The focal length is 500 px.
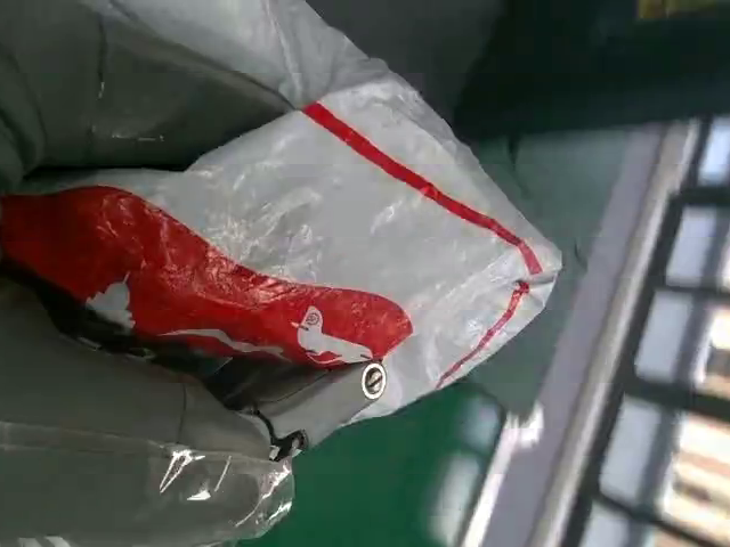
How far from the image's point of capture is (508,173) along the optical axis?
535 millimetres

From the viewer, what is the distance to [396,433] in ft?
1.611

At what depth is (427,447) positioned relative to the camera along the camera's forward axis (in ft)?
1.743

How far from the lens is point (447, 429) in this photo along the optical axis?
1.809 feet

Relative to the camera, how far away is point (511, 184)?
0.543 metres

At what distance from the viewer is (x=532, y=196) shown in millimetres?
581
